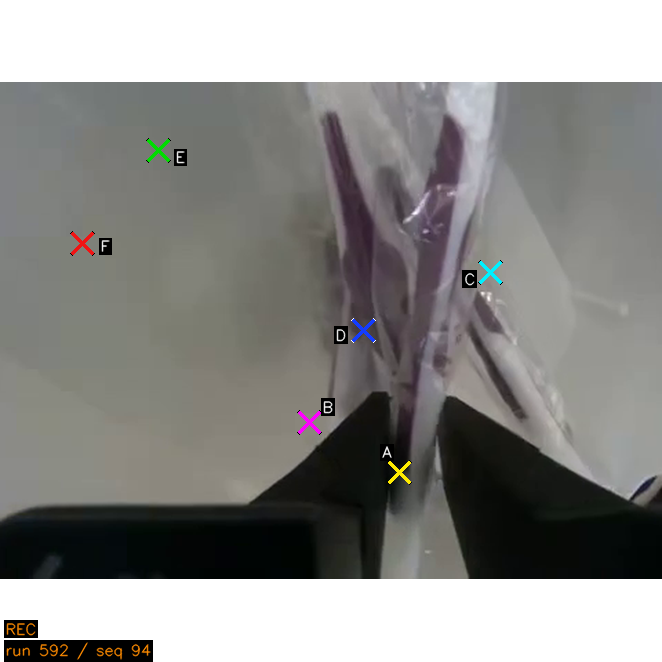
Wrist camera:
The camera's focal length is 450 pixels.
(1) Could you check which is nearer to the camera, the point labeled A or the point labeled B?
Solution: The point labeled A, it seems.
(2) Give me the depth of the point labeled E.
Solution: Roughly 9.5 cm.
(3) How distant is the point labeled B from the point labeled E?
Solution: Close to 7.7 cm.
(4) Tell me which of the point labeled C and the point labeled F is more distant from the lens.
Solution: The point labeled C sits farther back.
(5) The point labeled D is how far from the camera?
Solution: I'd say 11.3 cm.
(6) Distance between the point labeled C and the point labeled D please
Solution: approx 4.8 cm
